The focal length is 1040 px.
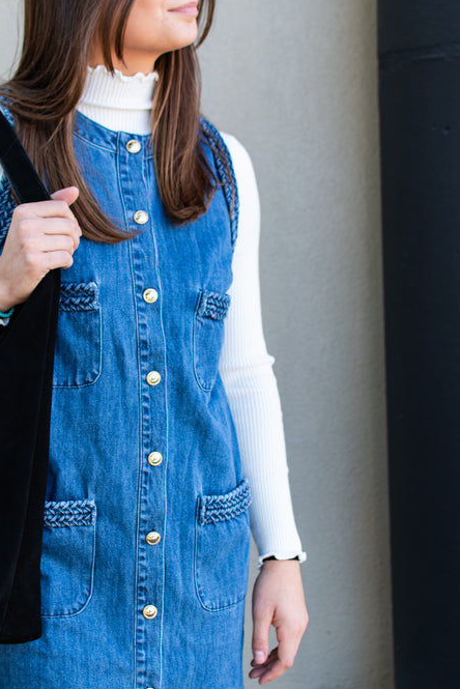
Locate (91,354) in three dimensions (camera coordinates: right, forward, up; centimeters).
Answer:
(-21, 156, -2)

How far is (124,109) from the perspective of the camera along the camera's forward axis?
68.4 inches

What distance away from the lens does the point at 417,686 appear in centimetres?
230

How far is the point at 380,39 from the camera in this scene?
2.33 metres

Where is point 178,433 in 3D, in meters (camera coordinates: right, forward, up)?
(-0.08, 1.63, -0.14)

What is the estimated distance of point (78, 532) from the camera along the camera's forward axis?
60.0 inches

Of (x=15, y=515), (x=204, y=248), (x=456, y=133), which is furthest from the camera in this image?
(x=456, y=133)

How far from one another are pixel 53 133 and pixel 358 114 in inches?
46.5

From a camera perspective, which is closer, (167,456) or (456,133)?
(167,456)

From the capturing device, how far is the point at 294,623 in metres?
1.78

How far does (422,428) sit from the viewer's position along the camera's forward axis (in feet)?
7.32

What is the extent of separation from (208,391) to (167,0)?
63cm

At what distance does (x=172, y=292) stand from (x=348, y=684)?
1.50 meters

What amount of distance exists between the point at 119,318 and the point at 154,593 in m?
0.42

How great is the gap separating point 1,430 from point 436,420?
1.09 metres

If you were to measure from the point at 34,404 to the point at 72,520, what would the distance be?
210mm

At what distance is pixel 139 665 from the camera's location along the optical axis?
61.1 inches

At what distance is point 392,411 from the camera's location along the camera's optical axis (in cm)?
234

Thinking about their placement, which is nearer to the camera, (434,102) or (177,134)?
(177,134)

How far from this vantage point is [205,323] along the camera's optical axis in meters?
1.68

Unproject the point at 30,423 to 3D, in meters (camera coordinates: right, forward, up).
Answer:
(-0.27, 1.42, -0.11)

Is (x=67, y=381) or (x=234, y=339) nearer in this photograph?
(x=67, y=381)

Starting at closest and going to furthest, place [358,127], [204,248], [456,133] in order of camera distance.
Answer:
[204,248]
[456,133]
[358,127]
